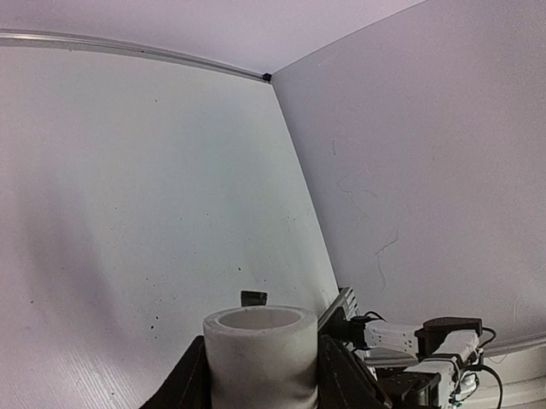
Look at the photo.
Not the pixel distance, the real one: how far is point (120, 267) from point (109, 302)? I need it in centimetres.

5.3 cm.

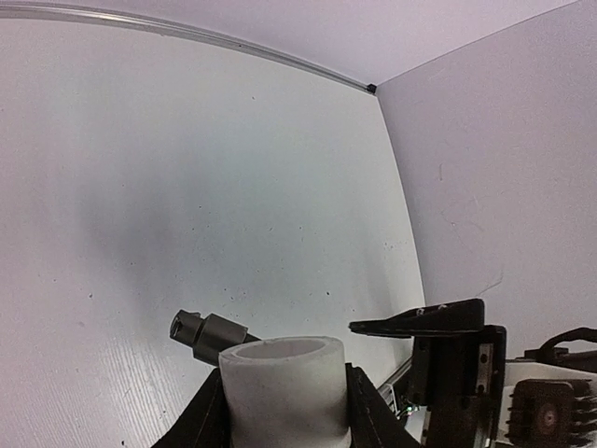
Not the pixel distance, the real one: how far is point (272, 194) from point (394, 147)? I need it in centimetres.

50.1 cm.

